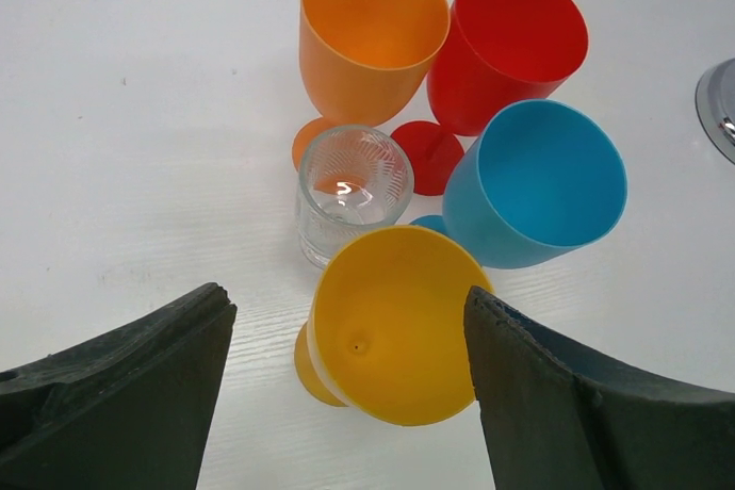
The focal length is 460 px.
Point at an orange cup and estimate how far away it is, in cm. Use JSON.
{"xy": [374, 20], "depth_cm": 29.5}
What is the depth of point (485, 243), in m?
0.246
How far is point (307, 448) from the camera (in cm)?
32.2
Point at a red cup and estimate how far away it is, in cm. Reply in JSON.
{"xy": [515, 48], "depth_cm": 29.7}
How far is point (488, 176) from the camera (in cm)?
30.2
